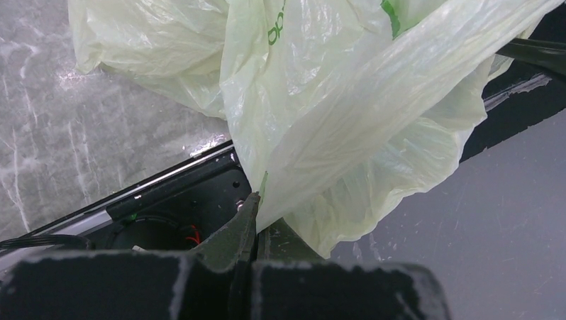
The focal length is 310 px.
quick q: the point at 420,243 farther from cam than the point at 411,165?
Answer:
Yes.
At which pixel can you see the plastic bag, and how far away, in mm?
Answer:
332,98, 95 millimetres
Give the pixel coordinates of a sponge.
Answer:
Not in this picture.
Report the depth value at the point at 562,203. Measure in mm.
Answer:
~398 millimetres.
